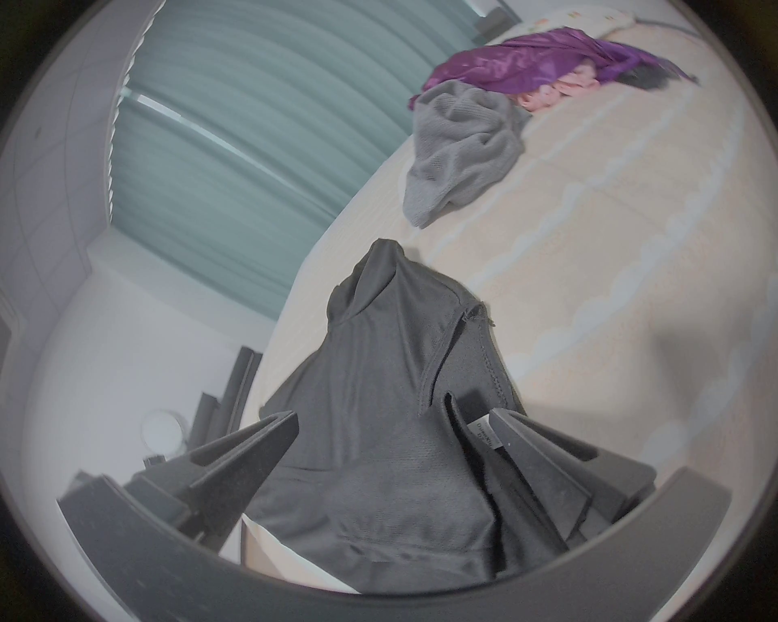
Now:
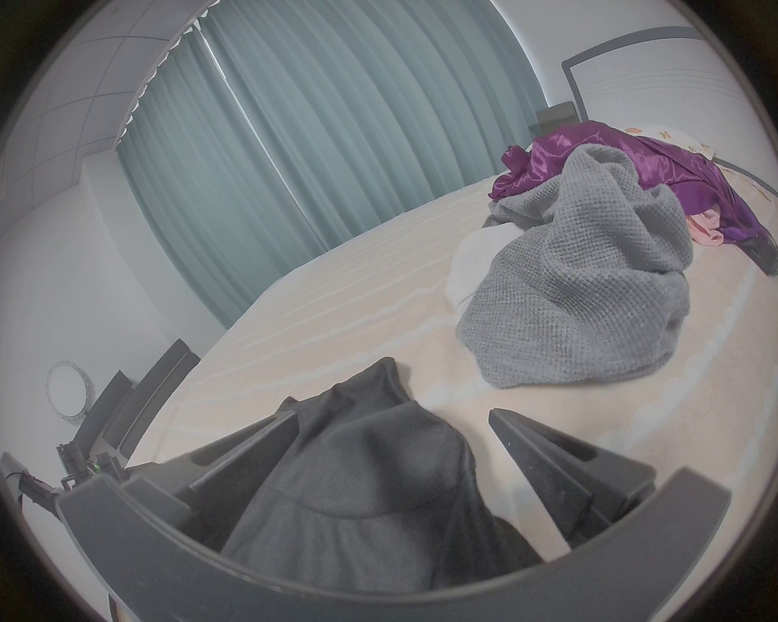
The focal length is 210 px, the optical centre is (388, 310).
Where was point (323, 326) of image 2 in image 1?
[348, 256]
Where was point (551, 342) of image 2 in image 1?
[426, 194]
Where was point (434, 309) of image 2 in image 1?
[400, 213]
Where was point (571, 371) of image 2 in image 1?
[433, 200]
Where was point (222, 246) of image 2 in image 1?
[247, 254]
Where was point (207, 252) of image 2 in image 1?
[237, 265]
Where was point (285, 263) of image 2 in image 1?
[306, 245]
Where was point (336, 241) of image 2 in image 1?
[341, 208]
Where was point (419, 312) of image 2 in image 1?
[393, 218]
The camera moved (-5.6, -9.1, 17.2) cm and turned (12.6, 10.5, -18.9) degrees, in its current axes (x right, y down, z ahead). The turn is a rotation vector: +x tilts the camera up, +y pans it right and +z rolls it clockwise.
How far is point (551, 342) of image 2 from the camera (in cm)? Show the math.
In image 1: (426, 194)
Lens distortion: too large to triangulate
Depth by eye ~ 9.9 cm
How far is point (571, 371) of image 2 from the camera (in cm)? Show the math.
In image 1: (433, 200)
Lens distortion: too large to triangulate
Depth by eye ~ 8.5 cm
